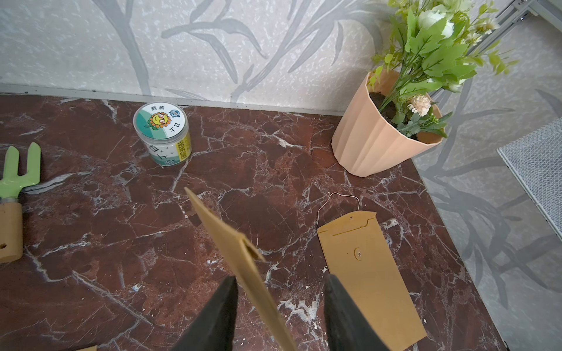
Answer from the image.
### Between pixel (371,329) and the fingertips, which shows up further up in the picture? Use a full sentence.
The fingertips are further up in the picture.

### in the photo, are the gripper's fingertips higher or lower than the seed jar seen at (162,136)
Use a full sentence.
The gripper's fingertips are lower in the photo.

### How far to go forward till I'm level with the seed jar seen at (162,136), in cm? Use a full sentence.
Counting only the direction the gripper points, the seed jar seen at (162,136) is ahead of the jaw tips by 26.4 cm.

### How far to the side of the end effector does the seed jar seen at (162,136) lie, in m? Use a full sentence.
Compared with the fingertips, the seed jar seen at (162,136) sits off to the side by 0.199 m to the left.

